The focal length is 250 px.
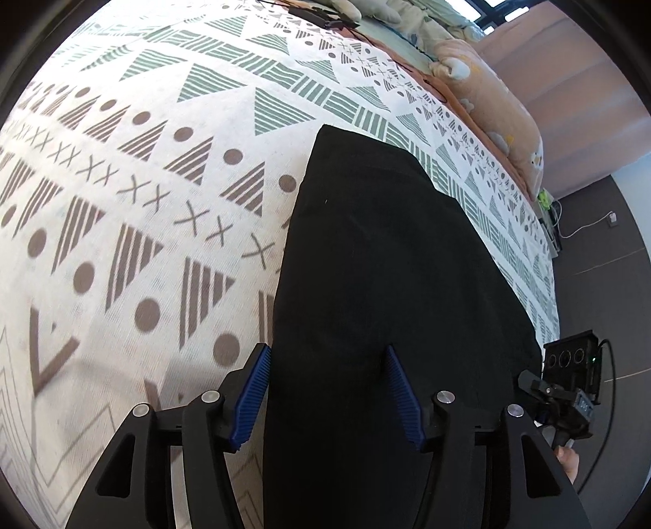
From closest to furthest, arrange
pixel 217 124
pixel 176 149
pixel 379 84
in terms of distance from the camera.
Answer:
1. pixel 176 149
2. pixel 217 124
3. pixel 379 84

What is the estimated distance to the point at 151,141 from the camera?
122 mm

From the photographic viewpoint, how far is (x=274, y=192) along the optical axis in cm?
16.3

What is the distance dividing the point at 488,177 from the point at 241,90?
0.512m

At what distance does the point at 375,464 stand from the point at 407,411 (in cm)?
5.8

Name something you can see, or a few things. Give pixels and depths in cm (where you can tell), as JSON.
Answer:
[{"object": "patterned bedspread", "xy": [142, 203], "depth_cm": 11.1}, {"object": "pink plush pillow", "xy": [500, 106], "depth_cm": 53.6}, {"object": "black garment", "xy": [387, 265]}]

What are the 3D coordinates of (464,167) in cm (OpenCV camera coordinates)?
(25.3, -21.1, 37.6)

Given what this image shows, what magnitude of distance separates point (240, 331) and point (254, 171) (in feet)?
0.361

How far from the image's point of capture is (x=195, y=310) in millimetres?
115

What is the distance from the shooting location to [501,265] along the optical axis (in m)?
0.338

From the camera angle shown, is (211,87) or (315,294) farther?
(211,87)

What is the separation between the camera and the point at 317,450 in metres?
0.106

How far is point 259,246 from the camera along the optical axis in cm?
14.6

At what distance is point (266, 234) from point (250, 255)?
1.9 cm

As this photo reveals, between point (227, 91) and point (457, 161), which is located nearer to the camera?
point (227, 91)

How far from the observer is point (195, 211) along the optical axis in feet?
0.423

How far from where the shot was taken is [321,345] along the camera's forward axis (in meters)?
0.128

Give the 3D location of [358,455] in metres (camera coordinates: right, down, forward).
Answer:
(0.016, 0.092, 0.107)
